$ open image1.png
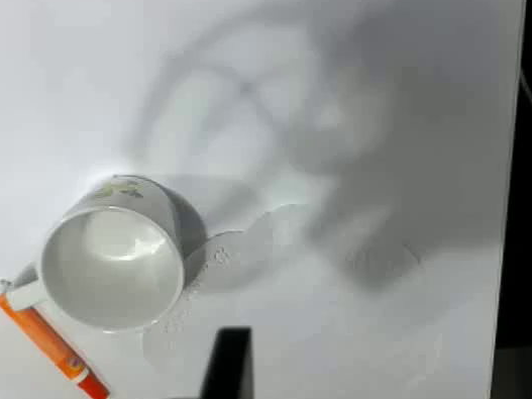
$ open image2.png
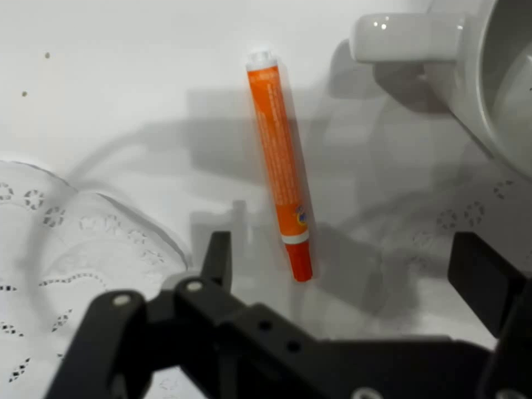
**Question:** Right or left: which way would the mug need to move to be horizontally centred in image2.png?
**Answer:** Left

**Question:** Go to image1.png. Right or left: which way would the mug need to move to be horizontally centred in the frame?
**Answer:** Right

